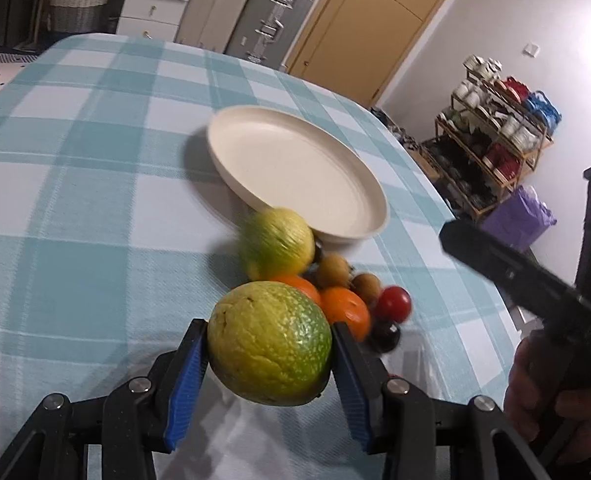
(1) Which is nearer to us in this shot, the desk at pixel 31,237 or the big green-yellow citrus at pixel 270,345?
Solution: The big green-yellow citrus, I think.
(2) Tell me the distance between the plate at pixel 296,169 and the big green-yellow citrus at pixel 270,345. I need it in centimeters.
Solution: Approximately 32.8cm.
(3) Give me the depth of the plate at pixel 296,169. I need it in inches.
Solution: 15.7in or so.
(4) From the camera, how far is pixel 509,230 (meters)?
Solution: That's 1.604m.
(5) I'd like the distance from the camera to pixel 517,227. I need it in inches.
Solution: Estimated at 61.0in.
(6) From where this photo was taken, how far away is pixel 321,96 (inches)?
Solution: 28.5in.
